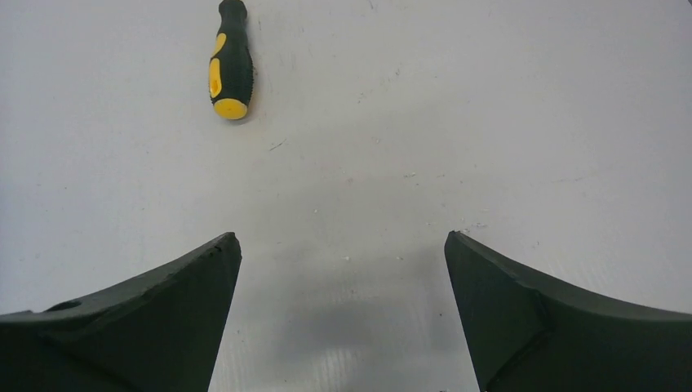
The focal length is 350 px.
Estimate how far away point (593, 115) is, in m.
0.212
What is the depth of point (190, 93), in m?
0.263
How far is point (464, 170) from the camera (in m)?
0.213
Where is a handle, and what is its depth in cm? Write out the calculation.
Position in the image: (229, 61)
Endpoints: (210, 60), (251, 60)
Size in the image = 251 - 210 = 41 px
Real size ≈ 2.8 cm
Depth = focal length · real size / size in the image = 350 · 2.8 / 41 = 23.9 cm
